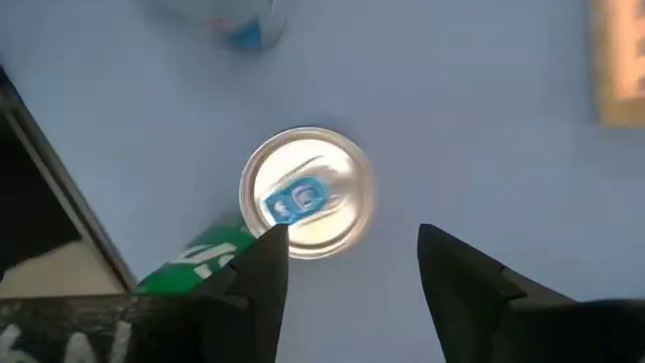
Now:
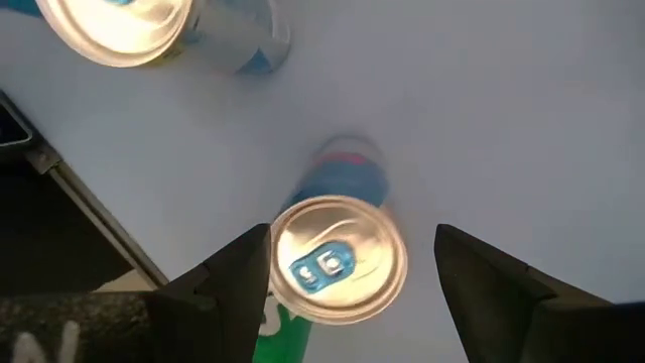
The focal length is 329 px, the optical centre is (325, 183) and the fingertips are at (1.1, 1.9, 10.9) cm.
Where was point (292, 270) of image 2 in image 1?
[267, 204]
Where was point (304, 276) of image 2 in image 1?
[278, 210]
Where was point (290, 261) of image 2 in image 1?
[267, 194]
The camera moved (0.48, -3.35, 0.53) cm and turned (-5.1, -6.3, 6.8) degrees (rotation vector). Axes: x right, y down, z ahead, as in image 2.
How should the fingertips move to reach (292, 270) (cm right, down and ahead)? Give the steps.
Same point in image 1: (267, 204)
Lens distortion: small
Without the rotation = (267, 204) rotated by (5.1, 6.3, -6.8) degrees = (305, 179)
Parallax in y = 179 − 270 = -91 px
Pixels from centre = 179 − 183 = -4 px
Depth = (focal length × move down − pixels from centre × move ahead) / parallax = (329 × (-3.35) − (-4) × 0.53) / (-91) = (-1102.15 − (-2.12)) / (-91) = -1100.03 / (-91) = 12.1 cm
Right of the camera = (x − centre x) × depth / focal length = (292 − 325) × 12.1 / 329 = -1.2 cm
Down from the camera = (y − centre y) × depth / focal length = (270 − 183) × 12.1 / 329 = 3.2 cm
Offset = (right, down, depth) − fingertips = (-1.2, 3.2, 12.1) − (1.1, 1.9, 10.9) = (-2.3, 1.3, 1.2) cm
Would the fingertips close on that exact spot? maybe
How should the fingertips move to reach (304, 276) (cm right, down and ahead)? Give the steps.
Same point in image 1: (278, 210)
Lens distortion: small
Without the rotation = (278, 210) rotated by (5.1, 6.3, -6.8) degrees = (316, 184)
Parallax in y = 184 − 276 = -92 px
Pixels from centre = 184 − 183 = 1 px
Depth = (focal length × move down − pixels from centre × move ahead) / parallax = (329 × (-3.35) − 1 × 0.53) / (-92) = (-1102.15 − 0.53) / (-92) = -1102.68 / (-92) = 12.0 cm
Right of the camera = (x − centre x) × depth / focal length = (304 − 325) × 12.0 / 329 = -0.8 cm
Down from the camera = (y − centre y) × depth / focal length = (276 − 183) × 12.0 / 329 = 3.4 cm
Offset = (right, down, depth) − fingertips = (-0.8, 3.4, 12.0) − (1.1, 1.9, 10.9) = (-1.9, 1.5, 1.1) cm
Would the fingertips close on that exact spot? no
